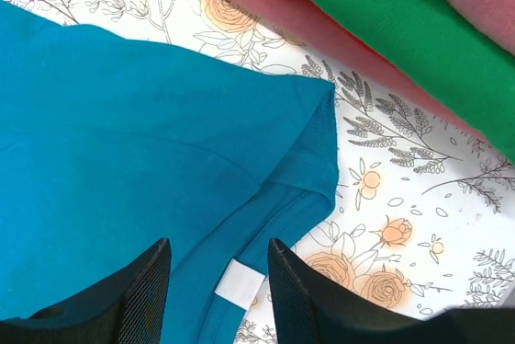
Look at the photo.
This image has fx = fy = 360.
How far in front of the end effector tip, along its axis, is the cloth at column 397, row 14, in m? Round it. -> 0.07 m in the pointing direction.
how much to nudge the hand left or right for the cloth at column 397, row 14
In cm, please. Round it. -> Something like 7 cm to the right.
